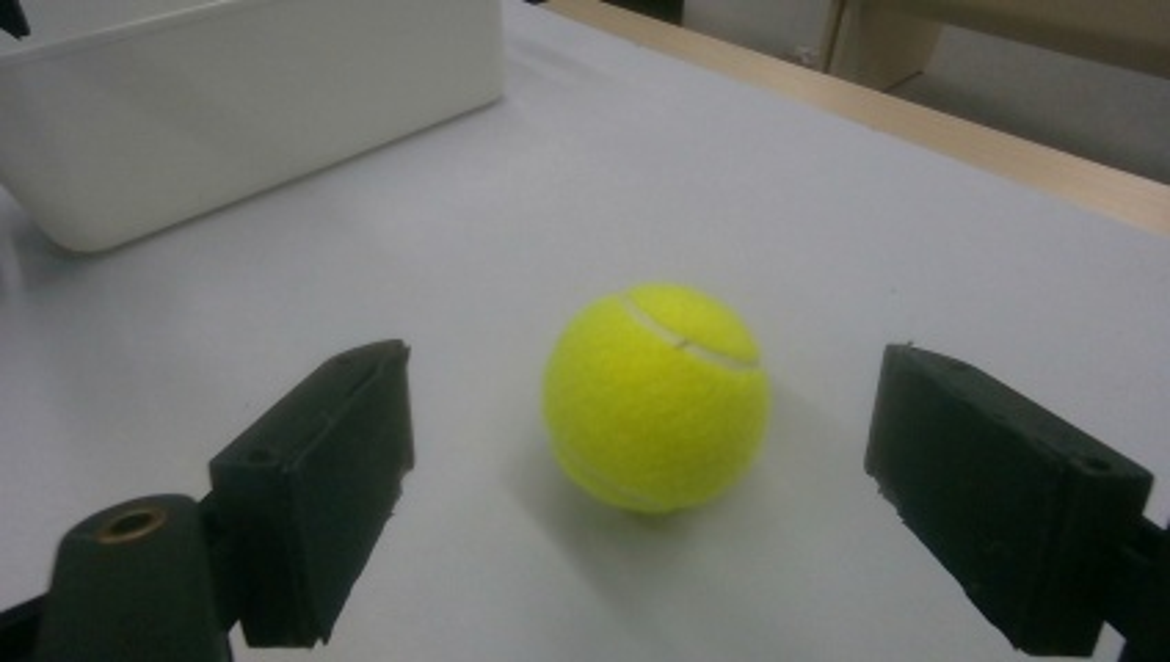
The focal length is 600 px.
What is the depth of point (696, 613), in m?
0.172
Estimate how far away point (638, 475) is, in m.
0.159
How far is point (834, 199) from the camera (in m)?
0.318
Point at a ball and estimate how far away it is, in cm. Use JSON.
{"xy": [655, 401], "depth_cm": 15.3}
